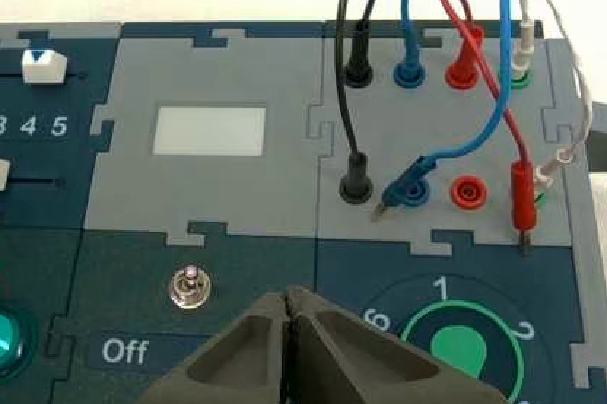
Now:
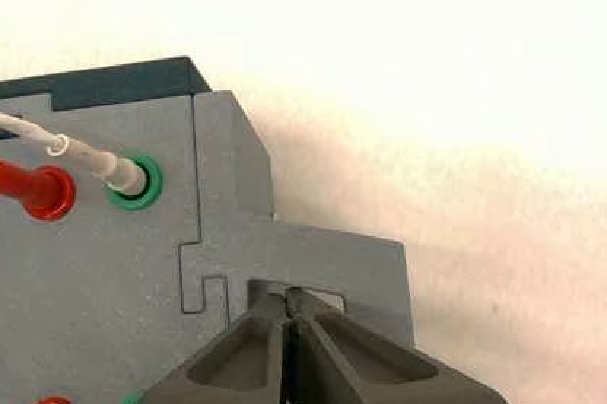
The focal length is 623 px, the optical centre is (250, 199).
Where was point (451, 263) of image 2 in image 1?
out of view
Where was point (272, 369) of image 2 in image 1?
on the gripper
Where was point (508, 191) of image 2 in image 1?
out of view
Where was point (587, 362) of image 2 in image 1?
out of view
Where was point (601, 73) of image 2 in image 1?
out of view
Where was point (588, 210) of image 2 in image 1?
out of view
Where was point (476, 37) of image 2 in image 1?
out of view
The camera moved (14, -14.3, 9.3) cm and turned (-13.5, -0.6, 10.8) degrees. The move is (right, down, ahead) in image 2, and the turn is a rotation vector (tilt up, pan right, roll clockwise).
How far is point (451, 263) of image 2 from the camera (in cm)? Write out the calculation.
Same point in image 1: out of view, so can't triangulate
Depth by eye ≈ 22.1 cm
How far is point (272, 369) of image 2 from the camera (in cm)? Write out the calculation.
Same point in image 1: it moves with the camera, so can't triangulate
Depth by eye ≈ 9.4 cm
